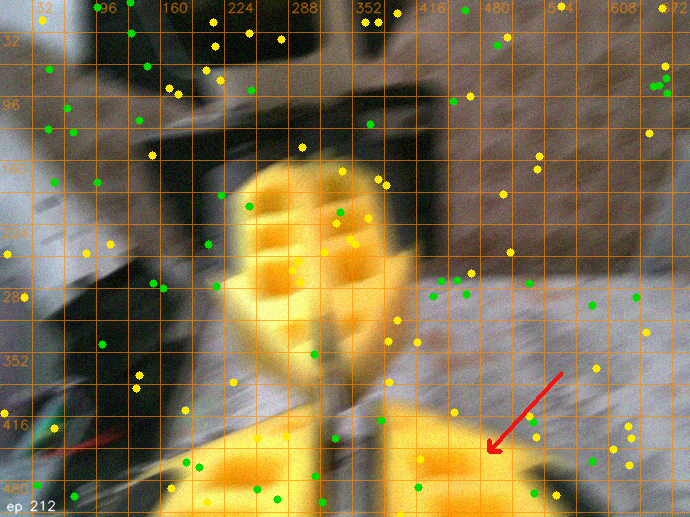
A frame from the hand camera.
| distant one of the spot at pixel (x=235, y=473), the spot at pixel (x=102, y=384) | spot at pixel (x=102, y=384) |
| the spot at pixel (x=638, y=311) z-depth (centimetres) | 58.7 |
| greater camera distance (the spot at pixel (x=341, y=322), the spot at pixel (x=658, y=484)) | spot at pixel (x=658, y=484) |
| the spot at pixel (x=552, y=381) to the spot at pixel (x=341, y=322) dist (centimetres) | 44.1 |
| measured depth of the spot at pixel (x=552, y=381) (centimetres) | 46.1 |
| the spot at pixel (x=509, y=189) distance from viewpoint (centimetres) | 68.1 |
